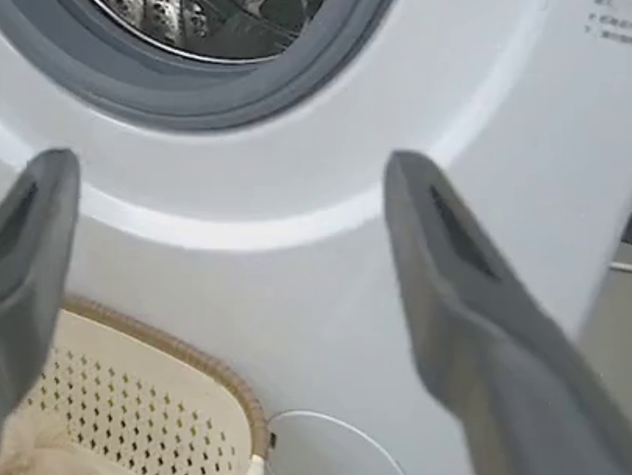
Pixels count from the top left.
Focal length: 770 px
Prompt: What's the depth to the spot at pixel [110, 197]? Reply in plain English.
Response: I'd say 549 millimetres.

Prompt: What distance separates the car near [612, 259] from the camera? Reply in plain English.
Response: I can't tell, because I don't see any car.

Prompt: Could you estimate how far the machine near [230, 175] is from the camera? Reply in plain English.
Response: It's roughly 496 millimetres from the lens.

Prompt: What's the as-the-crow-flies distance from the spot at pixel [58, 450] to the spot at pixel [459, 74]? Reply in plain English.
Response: About 375 millimetres.

